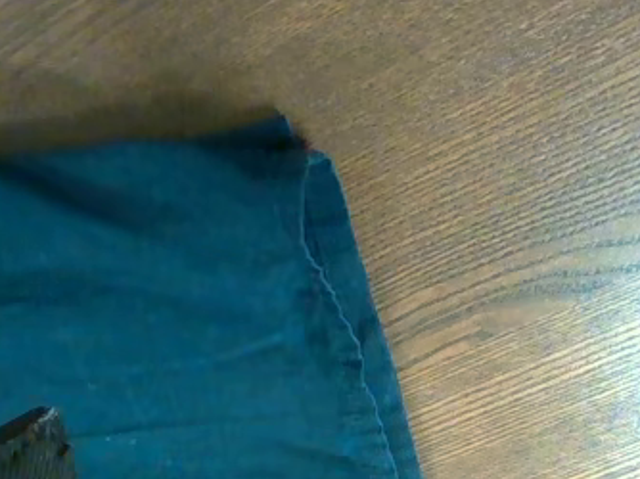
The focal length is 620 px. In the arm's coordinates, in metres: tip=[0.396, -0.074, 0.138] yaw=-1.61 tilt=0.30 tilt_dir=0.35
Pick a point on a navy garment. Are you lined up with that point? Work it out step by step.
Navy garment: at (117, 282)
Going straight down, the gripper lands at: (408, 250)
Gap right in the picture ≈ -0.120 m
Gap up in the picture ≈ -0.017 m
Picture right, in the arm's axes = (cos(yaw), sin(yaw)) = (cos(-1.61), sin(-1.61)) = (-0.039, -0.999)
Picture up, in the arm's axes = (-sin(yaw), cos(yaw)) = (0.999, -0.039)
Move = gap right · picture right + gap up · picture up = -0.120 · (-0.039, -0.999) + (-0.017) · (0.999, -0.039) = (-0.012, 0.121) m
Goal = tip + move = (0.396, -0.074) + (-0.012, 0.121) = (0.384, 0.047) m
Length of the move = √((-0.012)² + 0.121²) = 0.122 m
Lined up (within 0.02 m)? 0.122 ≥ 0.02, so no
